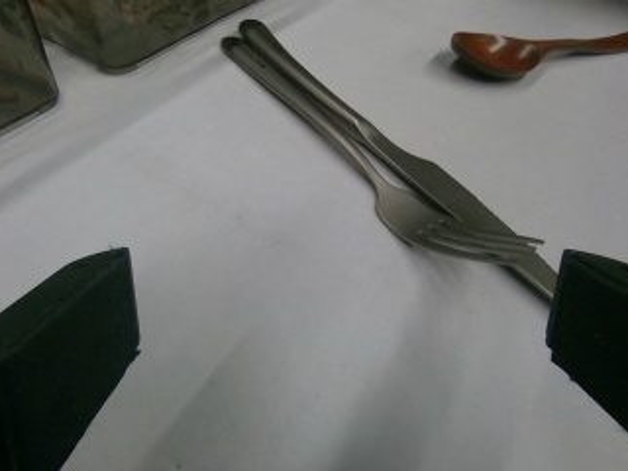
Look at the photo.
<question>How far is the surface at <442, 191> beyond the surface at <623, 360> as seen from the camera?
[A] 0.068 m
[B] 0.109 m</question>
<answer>[B]</answer>
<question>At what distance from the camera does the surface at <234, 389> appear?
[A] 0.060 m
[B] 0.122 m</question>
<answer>[B]</answer>
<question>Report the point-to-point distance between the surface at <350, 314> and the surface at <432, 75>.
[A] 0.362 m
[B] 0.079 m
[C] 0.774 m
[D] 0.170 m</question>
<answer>[D]</answer>
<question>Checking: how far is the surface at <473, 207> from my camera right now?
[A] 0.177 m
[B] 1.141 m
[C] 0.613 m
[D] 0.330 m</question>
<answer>[A]</answer>
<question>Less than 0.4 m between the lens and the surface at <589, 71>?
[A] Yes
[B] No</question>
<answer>[A]</answer>
